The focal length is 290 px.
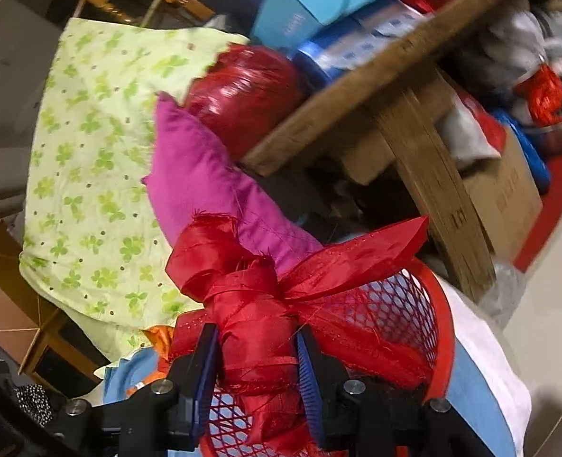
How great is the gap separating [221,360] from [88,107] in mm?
1352

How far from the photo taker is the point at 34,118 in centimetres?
248.3

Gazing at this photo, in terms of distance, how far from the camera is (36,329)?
3.084 ft

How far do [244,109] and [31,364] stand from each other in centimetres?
159.5

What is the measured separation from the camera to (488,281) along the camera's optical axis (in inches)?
21.40

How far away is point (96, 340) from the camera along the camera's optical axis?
1161mm

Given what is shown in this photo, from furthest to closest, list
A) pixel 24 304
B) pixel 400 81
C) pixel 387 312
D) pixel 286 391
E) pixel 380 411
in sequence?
pixel 24 304 → pixel 400 81 → pixel 387 312 → pixel 286 391 → pixel 380 411

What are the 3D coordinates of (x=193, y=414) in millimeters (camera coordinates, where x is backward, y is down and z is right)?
(-63, 49, -22)

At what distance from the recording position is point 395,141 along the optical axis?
1.414 ft

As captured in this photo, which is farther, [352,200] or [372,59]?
[352,200]

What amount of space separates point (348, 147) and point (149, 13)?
1241 millimetres

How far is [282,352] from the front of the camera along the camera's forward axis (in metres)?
0.100

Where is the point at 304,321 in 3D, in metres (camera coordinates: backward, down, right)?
(-0.116, 0.038, 0.010)

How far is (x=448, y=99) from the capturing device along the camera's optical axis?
1.468ft

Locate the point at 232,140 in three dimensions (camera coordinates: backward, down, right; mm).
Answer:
(-401, -126, -67)

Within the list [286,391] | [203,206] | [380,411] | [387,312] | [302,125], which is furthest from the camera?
[302,125]

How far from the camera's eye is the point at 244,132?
0.403 m

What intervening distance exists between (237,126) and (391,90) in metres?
0.251

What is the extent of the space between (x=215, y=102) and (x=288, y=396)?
0.398 metres

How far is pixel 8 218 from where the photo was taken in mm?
2941

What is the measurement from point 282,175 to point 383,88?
0.723 feet

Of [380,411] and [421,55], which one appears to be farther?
[421,55]

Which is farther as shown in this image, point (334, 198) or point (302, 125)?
point (334, 198)
